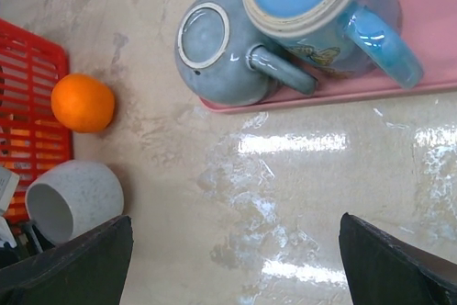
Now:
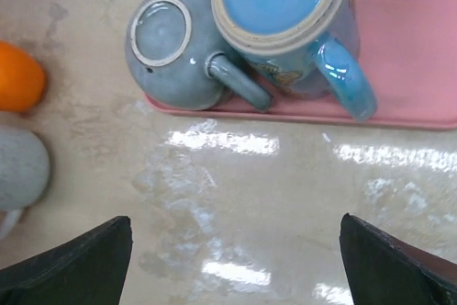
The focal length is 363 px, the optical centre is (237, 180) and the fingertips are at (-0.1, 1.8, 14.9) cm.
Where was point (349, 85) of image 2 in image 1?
[385, 50]
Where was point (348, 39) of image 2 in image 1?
[381, 6]
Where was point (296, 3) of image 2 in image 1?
out of view
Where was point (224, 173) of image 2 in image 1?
[281, 162]
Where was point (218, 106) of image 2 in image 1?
[268, 98]
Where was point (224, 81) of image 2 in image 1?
[266, 71]
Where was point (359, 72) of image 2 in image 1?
[396, 37]
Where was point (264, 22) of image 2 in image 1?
[291, 4]
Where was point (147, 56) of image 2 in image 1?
[193, 60]
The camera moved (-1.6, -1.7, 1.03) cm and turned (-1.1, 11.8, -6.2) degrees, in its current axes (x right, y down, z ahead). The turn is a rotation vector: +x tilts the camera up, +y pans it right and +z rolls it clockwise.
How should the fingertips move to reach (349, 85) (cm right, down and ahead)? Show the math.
Same point in image 1: (385, 50)
Lens distortion: small
Corrected for the turn = (385, 50) rotated by (1.1, -11.8, 6.2) degrees = (317, 62)
Parallax in x = 317 - 349 = -32 px
Pixels from centre = 317 - 237 = 80 px
Depth = (focal length · move right - pixels from centre · move ahead) / parallax = (363 · (-1.6) - 80 · 1.03) / (-32) = (-580.8 - 82.4) / (-32) = -663.2 / (-32) = 20.7 cm
Right of the camera = (x - centre x) · depth / focal length = (349 - 237) · 20.7 / 363 = 6.4 cm
Down from the camera = (y - centre y) · depth / focal length = (85 - 180) · 20.7 / 363 = -5.4 cm
Offset = (right, down, depth) - fingertips = (6.4, -5.4, 20.7) - (-0.1, 1.8, 14.9) = (6.5, -7.2, 5.8) cm
Between the fingers? no
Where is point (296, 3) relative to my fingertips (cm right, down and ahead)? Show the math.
Same point in image 1: out of view, so can't triangulate
Depth ≈ 20.0 cm
Right of the camera = (x - centre x) · depth / focal length = (296 - 237) · 20.0 / 363 = 3.3 cm
Down from the camera = (y - centre y) · depth / focal length = (3 - 180) · 20.0 / 363 = -9.8 cm
Offset = (right, down, depth) - fingertips = (3.3, -9.8, 20.0) - (-0.1, 1.8, 14.9) = (3.4, -11.6, 5.1) cm
Between the fingers? no
